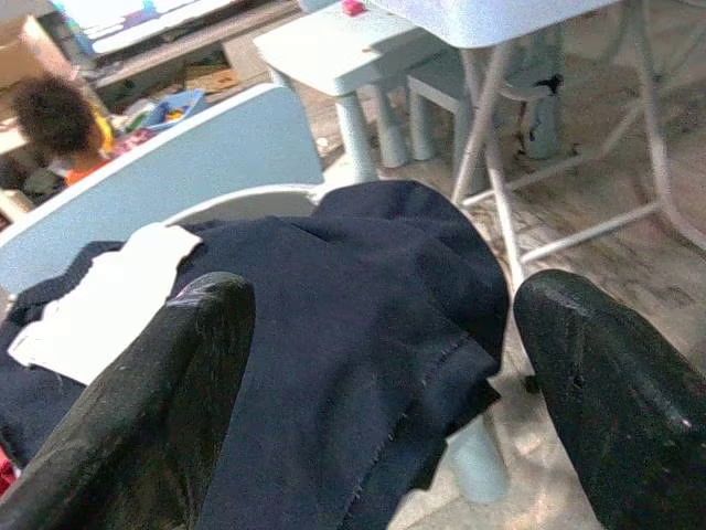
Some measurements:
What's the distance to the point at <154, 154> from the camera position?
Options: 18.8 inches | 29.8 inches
18.8 inches
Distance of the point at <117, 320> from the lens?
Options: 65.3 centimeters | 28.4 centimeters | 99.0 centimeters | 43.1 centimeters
28.4 centimeters
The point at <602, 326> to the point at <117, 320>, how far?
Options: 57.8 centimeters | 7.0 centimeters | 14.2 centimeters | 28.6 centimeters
28.6 centimeters
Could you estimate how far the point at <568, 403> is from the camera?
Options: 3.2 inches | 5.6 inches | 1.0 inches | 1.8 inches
3.2 inches
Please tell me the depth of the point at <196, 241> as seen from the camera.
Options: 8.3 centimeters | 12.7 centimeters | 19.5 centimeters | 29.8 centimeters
29.8 centimeters
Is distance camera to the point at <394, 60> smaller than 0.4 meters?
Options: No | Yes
No
